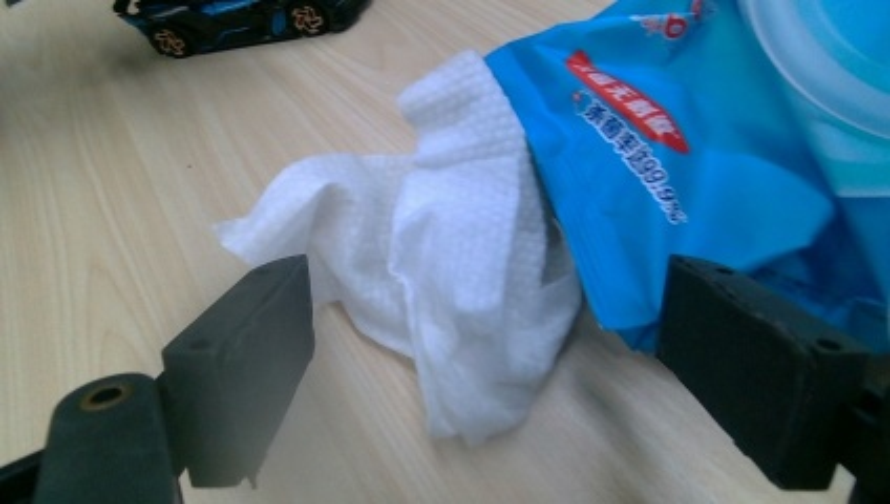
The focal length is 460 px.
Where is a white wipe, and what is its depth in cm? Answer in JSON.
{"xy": [462, 284], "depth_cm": 12.1}
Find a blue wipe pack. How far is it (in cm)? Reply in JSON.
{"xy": [672, 135], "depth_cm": 12.2}
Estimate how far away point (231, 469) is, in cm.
6.9
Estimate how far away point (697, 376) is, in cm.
8.3
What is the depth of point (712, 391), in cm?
7.9
